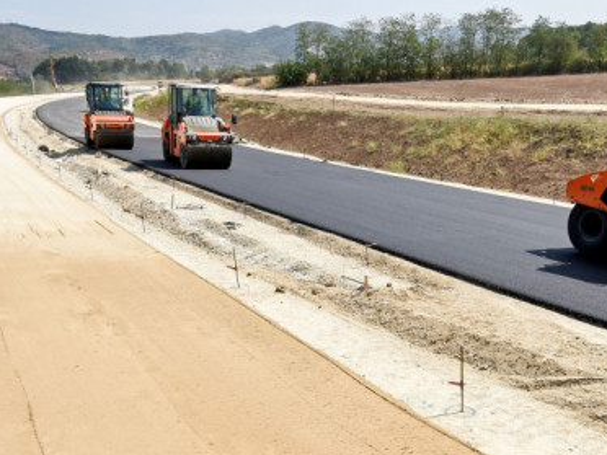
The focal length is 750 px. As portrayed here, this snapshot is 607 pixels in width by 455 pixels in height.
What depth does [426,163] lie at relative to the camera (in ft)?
77.7

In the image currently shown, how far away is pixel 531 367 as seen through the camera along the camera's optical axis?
23.3 feet

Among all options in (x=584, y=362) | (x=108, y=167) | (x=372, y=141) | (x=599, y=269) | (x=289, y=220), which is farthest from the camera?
(x=372, y=141)

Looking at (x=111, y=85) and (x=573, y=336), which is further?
(x=111, y=85)

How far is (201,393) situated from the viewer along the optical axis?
662 cm

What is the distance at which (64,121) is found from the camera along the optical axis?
41.1m

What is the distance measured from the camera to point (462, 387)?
256 inches

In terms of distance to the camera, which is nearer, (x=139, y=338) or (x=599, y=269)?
(x=139, y=338)

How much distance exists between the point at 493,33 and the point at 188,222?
6221cm

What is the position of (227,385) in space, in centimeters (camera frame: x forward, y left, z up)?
(678, 67, -143)

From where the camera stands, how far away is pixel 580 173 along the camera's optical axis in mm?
18932

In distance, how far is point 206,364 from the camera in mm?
7304

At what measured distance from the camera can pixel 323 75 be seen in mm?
74217

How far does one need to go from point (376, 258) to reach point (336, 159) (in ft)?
49.7

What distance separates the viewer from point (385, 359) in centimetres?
754

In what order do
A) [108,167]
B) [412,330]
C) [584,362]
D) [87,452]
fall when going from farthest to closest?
[108,167] → [412,330] → [584,362] → [87,452]

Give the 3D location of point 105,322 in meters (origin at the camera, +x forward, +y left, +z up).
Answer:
(8.63, 2.20, -1.07)

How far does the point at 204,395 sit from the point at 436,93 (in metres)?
46.8

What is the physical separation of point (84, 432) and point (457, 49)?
69203 millimetres

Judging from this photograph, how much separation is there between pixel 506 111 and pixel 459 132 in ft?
22.1

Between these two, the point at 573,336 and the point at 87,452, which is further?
the point at 573,336

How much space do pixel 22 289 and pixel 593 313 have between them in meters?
7.16

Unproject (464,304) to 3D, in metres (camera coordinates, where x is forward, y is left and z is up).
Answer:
(9.14, -2.01, -0.96)
